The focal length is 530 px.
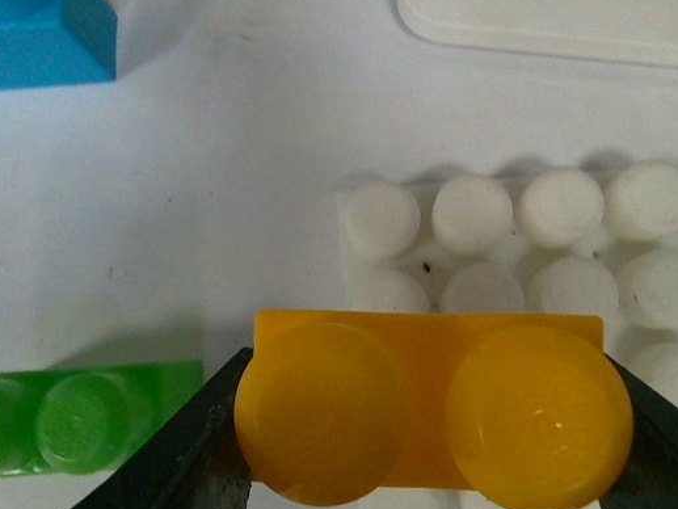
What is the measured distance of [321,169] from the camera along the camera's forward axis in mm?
215

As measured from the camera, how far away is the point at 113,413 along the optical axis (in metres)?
0.142

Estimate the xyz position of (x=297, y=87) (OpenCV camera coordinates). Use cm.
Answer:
(-1.7, -7.0, 22.5)

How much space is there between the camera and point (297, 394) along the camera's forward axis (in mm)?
77

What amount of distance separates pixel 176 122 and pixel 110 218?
1.87 inches

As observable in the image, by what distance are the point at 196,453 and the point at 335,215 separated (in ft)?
0.481

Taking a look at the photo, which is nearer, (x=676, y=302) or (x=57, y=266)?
(x=676, y=302)

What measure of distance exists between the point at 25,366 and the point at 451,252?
0.166 meters

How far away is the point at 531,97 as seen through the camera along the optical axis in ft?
0.718

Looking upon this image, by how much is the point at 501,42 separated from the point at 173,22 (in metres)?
0.141

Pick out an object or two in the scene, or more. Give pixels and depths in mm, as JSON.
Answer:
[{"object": "blue brick", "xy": [26, 28], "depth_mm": 191}]

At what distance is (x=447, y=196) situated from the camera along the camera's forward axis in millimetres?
186

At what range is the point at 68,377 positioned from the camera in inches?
6.24

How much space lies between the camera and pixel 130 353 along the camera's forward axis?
201mm

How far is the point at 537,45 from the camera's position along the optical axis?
0.695 ft

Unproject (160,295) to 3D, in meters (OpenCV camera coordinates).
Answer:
(-0.069, 0.016, 0.205)

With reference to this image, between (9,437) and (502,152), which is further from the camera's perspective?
(502,152)

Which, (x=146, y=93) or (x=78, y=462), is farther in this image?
(x=146, y=93)
